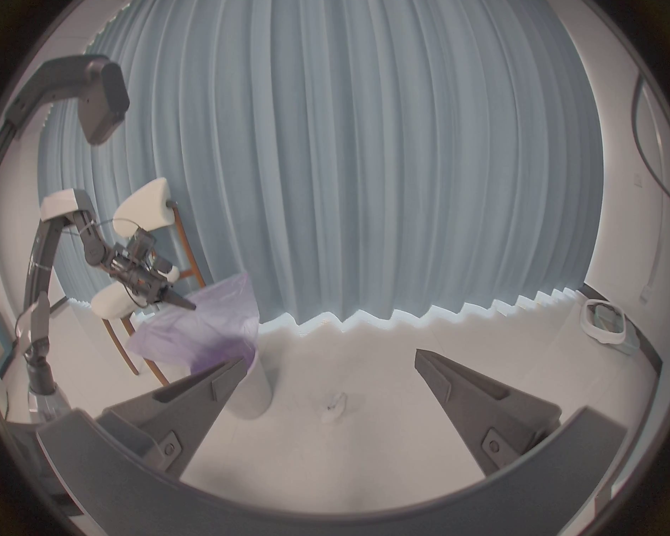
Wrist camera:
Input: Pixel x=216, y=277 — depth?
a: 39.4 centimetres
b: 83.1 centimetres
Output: b
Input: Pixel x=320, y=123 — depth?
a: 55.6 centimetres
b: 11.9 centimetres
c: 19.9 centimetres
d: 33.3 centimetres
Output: a
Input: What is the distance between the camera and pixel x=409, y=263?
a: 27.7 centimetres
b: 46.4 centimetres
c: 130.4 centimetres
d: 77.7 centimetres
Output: d
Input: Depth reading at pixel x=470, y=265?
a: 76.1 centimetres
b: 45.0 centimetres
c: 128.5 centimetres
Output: a
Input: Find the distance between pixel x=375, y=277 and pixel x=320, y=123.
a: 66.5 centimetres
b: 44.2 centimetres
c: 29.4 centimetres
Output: a
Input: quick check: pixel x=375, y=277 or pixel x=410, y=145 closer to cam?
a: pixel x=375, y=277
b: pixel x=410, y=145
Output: b
